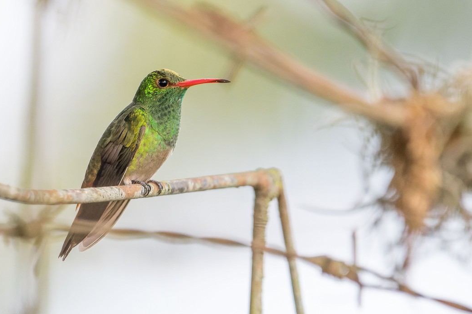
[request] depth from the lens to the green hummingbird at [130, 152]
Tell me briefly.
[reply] Approximately 27.3 cm.
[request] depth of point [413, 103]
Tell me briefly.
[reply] Approximately 36.9 cm.
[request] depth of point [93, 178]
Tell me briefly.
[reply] Approximately 26.2 cm.
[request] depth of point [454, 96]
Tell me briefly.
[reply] Approximately 37.7 cm.
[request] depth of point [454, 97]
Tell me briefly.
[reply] Approximately 37.6 cm.
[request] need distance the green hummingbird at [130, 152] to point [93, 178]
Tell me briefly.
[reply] I'd say 1.8 cm.
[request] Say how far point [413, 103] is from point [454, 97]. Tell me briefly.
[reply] approx 2.3 cm
